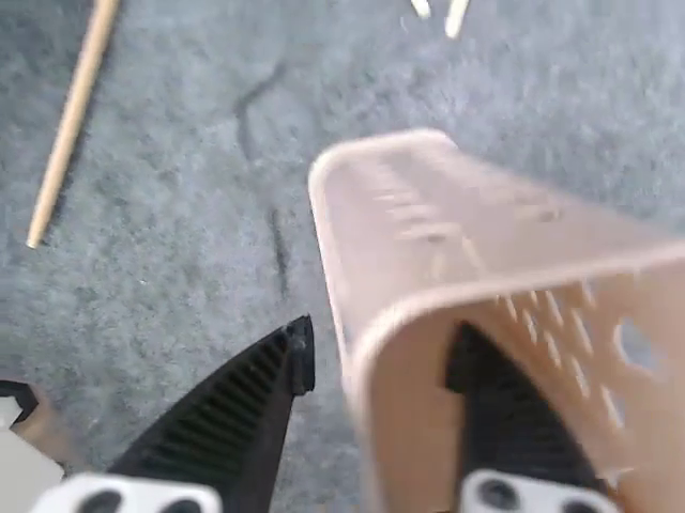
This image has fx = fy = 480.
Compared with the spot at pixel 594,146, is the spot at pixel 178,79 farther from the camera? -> no
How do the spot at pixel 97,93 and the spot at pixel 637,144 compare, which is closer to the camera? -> the spot at pixel 97,93
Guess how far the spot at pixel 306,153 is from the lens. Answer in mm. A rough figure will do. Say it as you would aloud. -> two hundred thirty-two millimetres
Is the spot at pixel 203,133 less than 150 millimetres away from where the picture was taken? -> no
